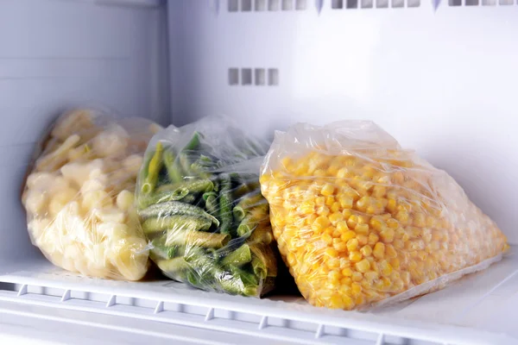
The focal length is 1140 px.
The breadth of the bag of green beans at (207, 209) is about 10.5 cm.
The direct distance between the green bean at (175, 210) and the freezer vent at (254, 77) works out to 26.3 cm.
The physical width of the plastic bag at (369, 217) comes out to 20.2 cm.
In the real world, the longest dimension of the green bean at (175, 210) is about 6.9 cm.
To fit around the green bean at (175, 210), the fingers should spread 1.2 cm.
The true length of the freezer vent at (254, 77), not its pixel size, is 5.2 cm.
